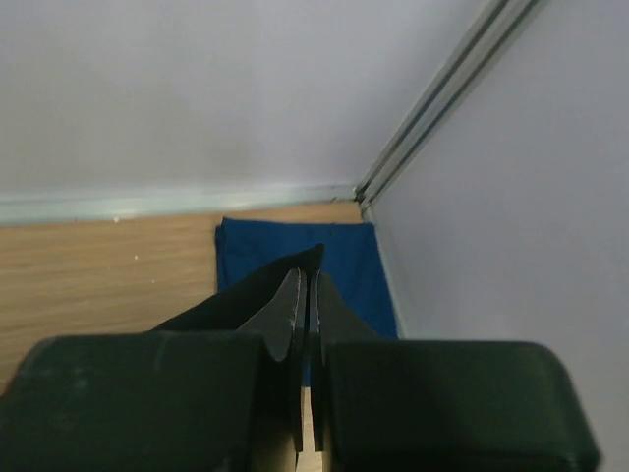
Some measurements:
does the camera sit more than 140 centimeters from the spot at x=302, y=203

no

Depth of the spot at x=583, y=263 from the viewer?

31.6 centimeters

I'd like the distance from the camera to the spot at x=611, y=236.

29.4 centimeters

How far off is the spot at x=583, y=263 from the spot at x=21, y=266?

55.7 centimeters

